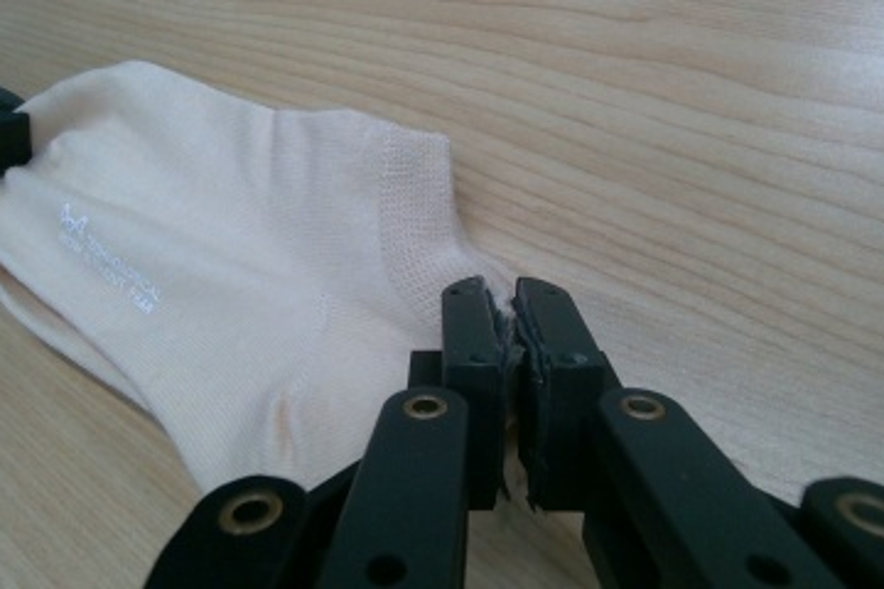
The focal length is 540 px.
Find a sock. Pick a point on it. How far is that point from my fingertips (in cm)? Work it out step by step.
Where the fingertips would meet: pixel (500, 325), depth ≈ 11.2 cm
Sock: pixel (219, 241), depth ≈ 13.8 cm
Forward = object depth − fingertip depth = 13.8 − 11.2 = 2.6 cm
Right of the fingertips ≈ -7.0 cm
Down from the fingertips ≈ -2.0 cm
Distance = √(forward² + right² + down²) = √(2.6² + (-7.0)² + (-2.0)²) = 7.7 cm
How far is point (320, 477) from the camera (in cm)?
9.2
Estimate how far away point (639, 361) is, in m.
0.109
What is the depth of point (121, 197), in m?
0.161
